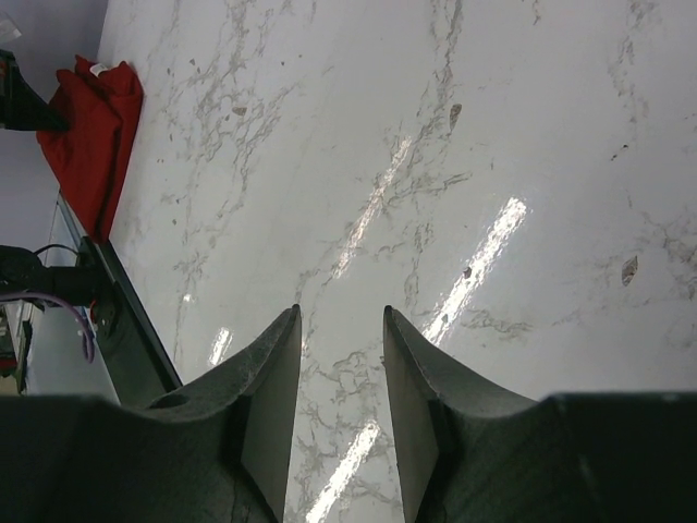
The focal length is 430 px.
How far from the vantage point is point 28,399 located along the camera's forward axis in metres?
0.035

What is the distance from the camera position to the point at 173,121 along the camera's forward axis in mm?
509

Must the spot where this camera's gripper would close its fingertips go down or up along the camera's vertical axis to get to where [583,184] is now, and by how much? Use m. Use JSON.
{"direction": "up", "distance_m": 0.059}

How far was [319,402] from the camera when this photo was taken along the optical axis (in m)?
0.331

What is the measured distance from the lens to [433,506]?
0.237 ft

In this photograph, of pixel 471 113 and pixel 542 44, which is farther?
pixel 471 113

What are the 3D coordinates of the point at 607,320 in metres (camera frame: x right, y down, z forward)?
(0.123, 0.028, 0.199)

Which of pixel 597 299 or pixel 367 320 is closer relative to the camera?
pixel 597 299

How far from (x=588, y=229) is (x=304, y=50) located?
0.863 ft

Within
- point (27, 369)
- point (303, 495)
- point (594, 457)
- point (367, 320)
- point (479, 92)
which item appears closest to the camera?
point (594, 457)

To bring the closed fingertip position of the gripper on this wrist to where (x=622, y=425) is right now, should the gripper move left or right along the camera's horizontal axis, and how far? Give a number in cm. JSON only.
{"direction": "right", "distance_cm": 2.3}

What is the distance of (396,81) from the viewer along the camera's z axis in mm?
285

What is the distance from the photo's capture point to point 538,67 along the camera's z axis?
0.222 meters

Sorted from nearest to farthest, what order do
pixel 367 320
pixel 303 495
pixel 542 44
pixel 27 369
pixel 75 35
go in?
pixel 542 44 < pixel 367 320 < pixel 303 495 < pixel 75 35 < pixel 27 369

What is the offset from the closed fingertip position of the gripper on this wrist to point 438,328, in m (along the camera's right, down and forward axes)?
(0.058, 0.020, 0.112)

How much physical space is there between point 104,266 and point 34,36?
401mm

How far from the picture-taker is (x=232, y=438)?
6.1cm

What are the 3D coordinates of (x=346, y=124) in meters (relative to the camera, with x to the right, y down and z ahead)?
(0.000, -0.102, 0.315)

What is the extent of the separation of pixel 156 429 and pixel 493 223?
22.3 centimetres

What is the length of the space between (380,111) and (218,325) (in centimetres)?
26.7

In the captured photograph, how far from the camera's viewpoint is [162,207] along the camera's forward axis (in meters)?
0.525

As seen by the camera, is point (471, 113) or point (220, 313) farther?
point (220, 313)

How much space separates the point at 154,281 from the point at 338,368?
0.331m

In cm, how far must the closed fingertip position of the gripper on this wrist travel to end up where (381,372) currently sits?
15.3

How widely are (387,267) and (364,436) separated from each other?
0.120 m

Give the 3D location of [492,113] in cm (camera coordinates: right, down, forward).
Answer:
(8.2, -8.4, 23.9)

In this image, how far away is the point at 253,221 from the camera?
39.4 cm
